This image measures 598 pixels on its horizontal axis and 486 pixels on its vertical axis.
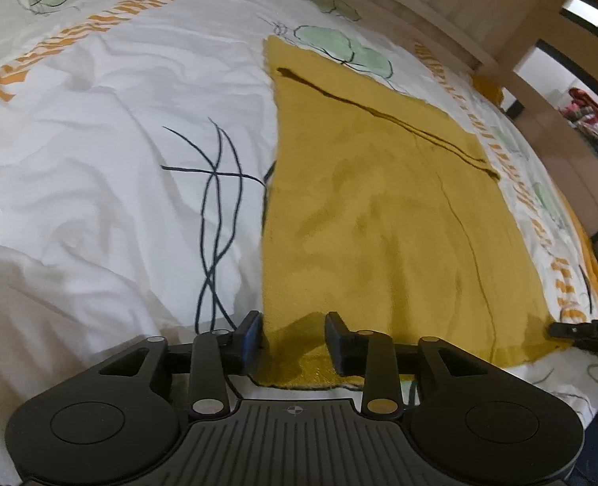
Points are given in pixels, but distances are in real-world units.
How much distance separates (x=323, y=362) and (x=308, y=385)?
13 millimetres

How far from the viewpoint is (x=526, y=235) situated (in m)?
0.359

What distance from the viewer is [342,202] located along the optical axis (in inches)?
8.08

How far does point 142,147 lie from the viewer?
152 mm

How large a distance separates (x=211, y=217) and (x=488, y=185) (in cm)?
41.7

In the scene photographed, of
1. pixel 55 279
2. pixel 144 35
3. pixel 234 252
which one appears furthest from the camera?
pixel 144 35

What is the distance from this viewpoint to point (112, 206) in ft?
0.416

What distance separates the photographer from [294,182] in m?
0.194

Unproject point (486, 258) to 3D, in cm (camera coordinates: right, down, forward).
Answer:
(18.8, 1.4, 25.2)

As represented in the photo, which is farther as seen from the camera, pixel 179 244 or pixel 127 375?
pixel 179 244

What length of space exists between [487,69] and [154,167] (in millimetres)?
1602

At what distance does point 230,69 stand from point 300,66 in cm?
11.6

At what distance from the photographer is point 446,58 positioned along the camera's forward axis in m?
1.028

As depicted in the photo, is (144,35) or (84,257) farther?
(144,35)

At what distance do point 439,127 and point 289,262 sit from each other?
15.59 inches

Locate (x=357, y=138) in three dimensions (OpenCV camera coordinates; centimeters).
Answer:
(5.8, -10.5, 27.8)

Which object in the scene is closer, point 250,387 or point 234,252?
point 250,387

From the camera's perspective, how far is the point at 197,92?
0.218m

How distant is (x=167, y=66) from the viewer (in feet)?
0.748

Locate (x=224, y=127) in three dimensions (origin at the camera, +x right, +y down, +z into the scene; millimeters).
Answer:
(-54, -84, 198)

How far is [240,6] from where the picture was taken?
465 millimetres

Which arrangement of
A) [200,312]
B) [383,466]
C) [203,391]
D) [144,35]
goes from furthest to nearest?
[144,35], [200,312], [203,391], [383,466]

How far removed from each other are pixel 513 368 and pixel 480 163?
1.119ft
